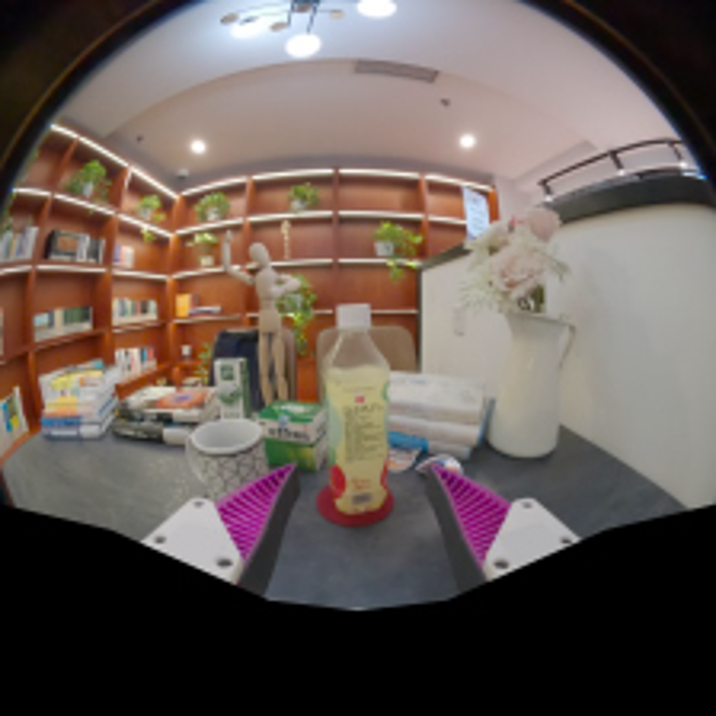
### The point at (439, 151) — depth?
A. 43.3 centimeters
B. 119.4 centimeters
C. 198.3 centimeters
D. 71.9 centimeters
C. 198.3 centimeters

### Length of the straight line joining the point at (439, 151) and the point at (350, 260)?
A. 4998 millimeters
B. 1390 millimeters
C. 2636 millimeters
B. 1390 millimeters

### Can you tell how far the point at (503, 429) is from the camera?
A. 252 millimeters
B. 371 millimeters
B. 371 millimeters

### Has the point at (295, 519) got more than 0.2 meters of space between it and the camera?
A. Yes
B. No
A. Yes

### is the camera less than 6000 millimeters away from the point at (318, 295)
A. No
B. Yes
B. Yes

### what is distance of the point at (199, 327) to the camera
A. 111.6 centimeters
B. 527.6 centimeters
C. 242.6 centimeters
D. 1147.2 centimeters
C. 242.6 centimeters

